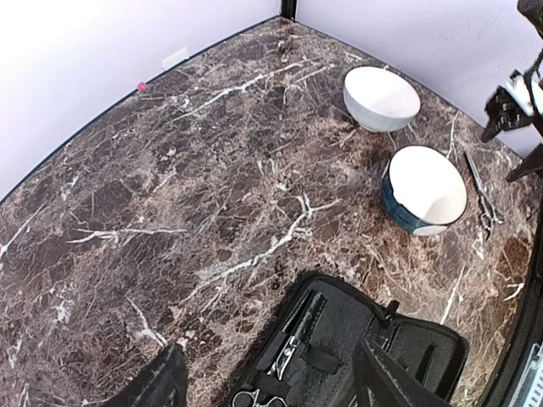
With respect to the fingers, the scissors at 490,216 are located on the right.
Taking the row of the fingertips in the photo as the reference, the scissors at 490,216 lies above it.
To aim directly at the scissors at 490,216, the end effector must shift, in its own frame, down.
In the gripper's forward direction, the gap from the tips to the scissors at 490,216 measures 257 millimetres.
